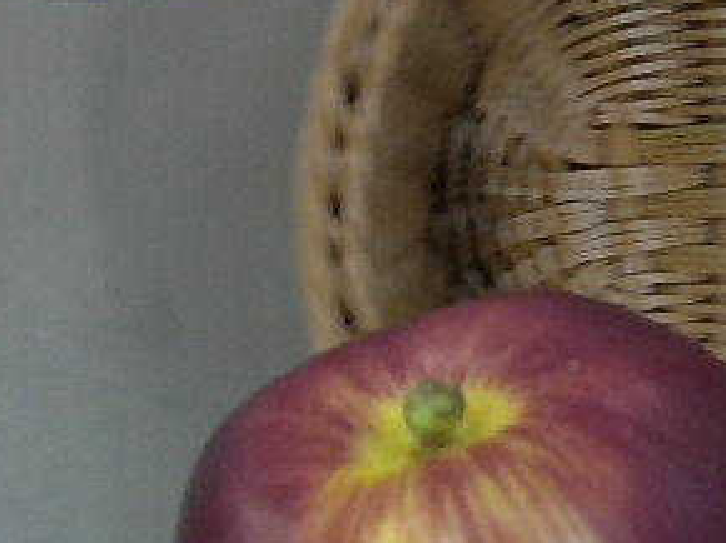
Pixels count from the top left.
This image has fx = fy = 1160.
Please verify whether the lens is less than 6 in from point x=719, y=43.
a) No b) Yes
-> a
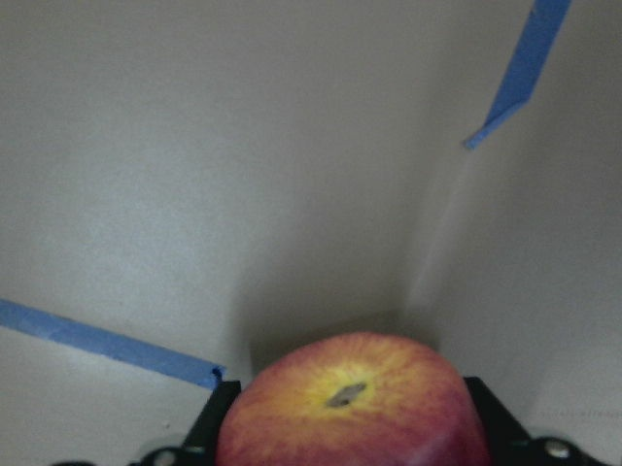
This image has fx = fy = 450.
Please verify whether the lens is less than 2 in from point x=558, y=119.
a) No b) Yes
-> a
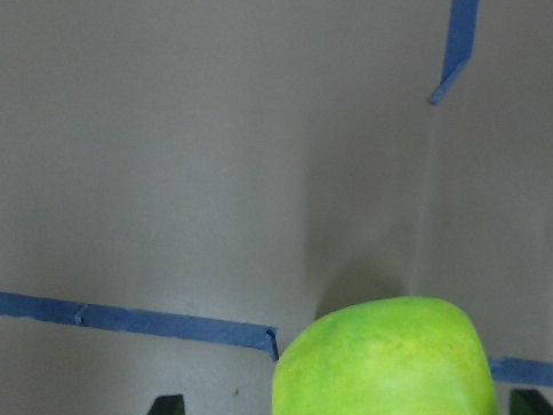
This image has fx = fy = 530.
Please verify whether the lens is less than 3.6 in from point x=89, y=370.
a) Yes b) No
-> b
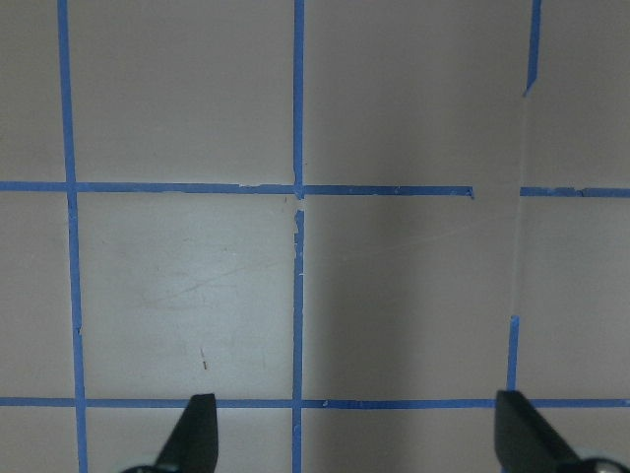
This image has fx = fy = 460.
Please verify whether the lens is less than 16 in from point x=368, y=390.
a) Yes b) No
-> b
